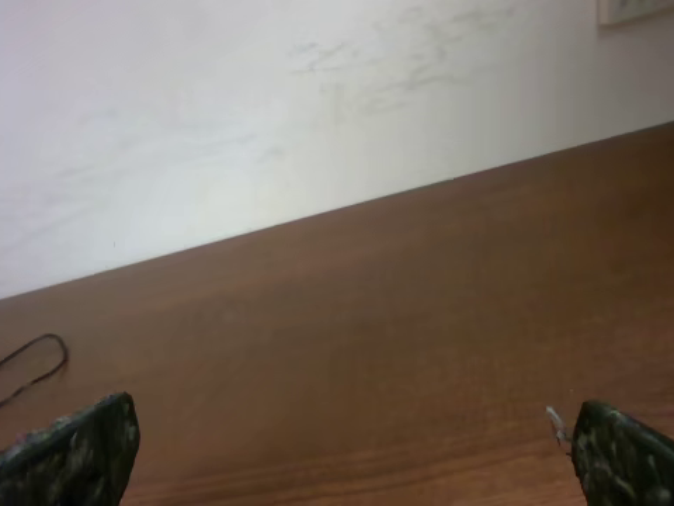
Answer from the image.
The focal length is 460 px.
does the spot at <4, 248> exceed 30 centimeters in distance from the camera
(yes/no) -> yes
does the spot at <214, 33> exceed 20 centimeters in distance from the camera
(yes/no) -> yes
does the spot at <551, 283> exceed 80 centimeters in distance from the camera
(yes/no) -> no
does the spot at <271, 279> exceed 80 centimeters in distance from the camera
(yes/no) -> no
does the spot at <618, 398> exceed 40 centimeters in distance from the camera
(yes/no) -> no
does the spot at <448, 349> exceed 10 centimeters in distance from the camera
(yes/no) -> yes
